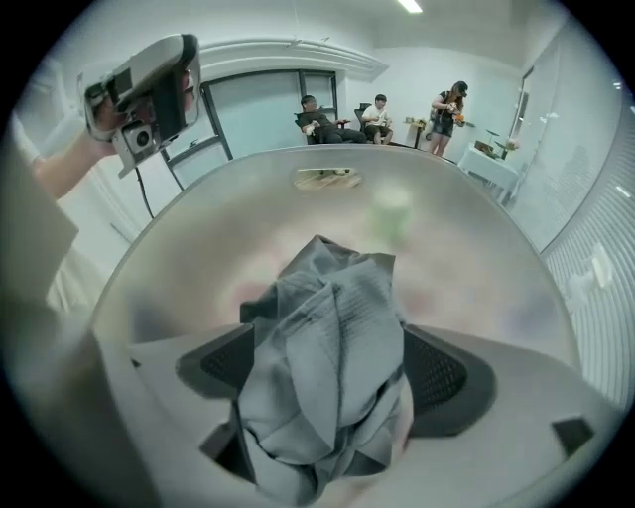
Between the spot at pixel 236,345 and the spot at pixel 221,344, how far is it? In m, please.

0.011 m

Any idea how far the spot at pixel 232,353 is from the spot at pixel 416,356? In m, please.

0.096 m

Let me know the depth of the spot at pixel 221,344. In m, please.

0.054 m

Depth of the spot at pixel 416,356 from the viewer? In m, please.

0.063 m

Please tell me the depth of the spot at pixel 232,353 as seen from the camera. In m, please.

0.061 m

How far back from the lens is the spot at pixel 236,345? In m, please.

0.063 m

